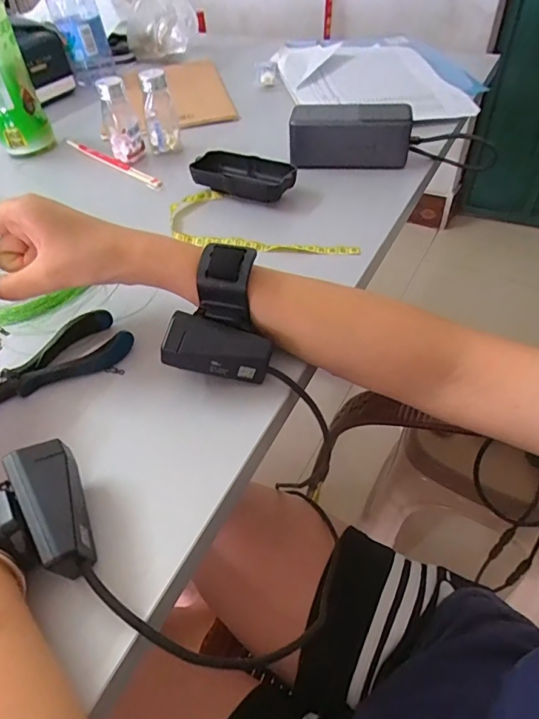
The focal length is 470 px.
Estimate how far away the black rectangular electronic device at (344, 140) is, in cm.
50.7
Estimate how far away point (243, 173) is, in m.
0.473
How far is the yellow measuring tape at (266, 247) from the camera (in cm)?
45.2
